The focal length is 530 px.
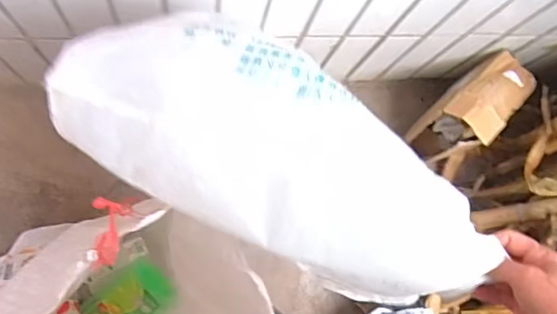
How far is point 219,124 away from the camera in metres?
0.47

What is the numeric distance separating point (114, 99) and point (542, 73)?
2.547 feet

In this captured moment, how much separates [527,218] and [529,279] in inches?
19.82

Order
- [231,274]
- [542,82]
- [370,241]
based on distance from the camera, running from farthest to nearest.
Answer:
[542,82] → [231,274] → [370,241]

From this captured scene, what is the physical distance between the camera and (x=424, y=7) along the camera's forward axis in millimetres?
755

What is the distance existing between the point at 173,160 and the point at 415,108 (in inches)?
28.72

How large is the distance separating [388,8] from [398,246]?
0.42 m

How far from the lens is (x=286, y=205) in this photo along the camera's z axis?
1.522 feet

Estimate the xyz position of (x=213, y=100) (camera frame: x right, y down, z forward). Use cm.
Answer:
(-5.8, -4.9, 47.1)

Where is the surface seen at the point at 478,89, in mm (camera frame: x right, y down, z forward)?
(327, -108, 878)

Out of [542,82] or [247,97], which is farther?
[542,82]

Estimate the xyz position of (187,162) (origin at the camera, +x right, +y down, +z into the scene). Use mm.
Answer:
(-81, 6, 470)

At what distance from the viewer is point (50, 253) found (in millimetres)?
609

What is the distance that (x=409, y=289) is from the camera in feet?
1.51

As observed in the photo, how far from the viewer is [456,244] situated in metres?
0.46

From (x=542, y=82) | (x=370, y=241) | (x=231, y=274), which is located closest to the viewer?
(x=370, y=241)

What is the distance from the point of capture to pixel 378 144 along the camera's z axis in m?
0.46

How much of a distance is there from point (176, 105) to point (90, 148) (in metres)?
0.09

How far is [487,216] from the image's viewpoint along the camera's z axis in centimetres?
95.9

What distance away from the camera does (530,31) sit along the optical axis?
86.8cm

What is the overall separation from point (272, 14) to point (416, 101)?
420 millimetres

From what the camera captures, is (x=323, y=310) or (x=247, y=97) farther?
(x=323, y=310)

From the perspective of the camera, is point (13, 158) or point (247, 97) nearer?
point (247, 97)
